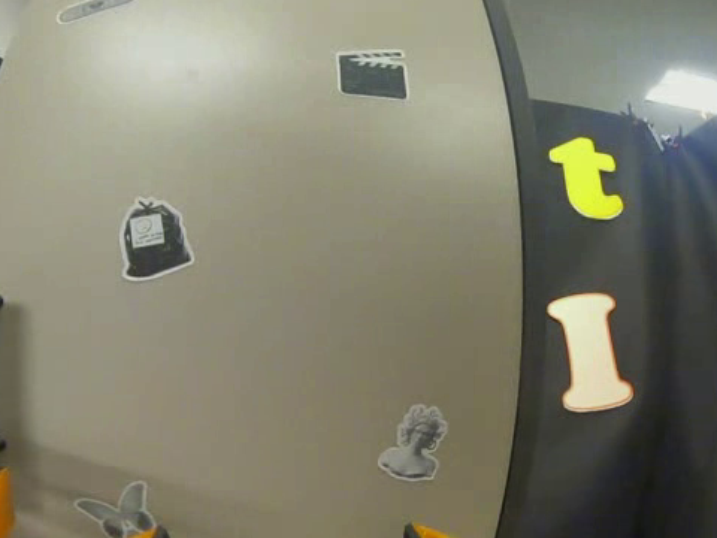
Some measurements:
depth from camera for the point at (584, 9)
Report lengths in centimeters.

161.6 cm

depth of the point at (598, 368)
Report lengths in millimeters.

796 mm

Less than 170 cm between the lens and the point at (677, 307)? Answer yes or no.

yes

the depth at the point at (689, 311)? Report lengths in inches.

30.2 in

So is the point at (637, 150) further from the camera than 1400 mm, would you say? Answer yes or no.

no

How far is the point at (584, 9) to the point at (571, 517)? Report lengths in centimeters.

208.5 cm

